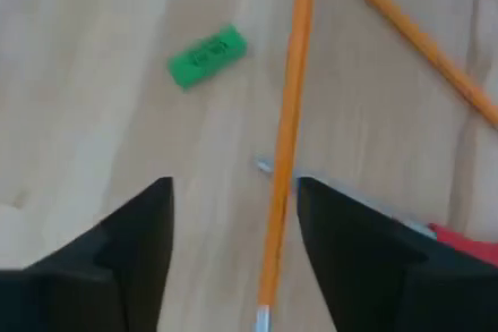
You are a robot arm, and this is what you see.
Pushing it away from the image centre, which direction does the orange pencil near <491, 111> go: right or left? right
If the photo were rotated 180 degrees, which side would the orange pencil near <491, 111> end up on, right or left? left
